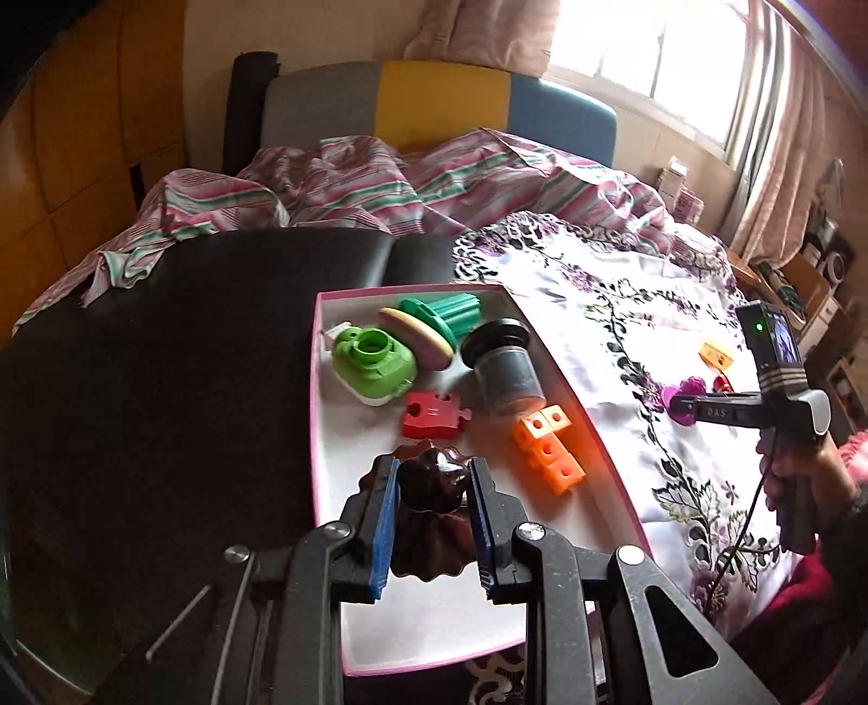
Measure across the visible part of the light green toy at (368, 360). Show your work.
Real size ≈ 5.3 cm
Opposite edges: (338, 377), (401, 343)
Apparent size = √((401 - 338)² + (377 - 343)²) = 72 px
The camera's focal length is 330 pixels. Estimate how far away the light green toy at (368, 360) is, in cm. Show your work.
Distance from the camera = focal length · real size / apparent size = 330 · 5.3 / 72 = 24.3 cm
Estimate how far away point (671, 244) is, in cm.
53.0
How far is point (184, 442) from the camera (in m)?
0.211
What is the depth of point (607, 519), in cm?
19.6
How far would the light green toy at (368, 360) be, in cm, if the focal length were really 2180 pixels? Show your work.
Distance from the camera = focal length · real size / apparent size = 2180 · 5.3 / 72 = 160.5 cm
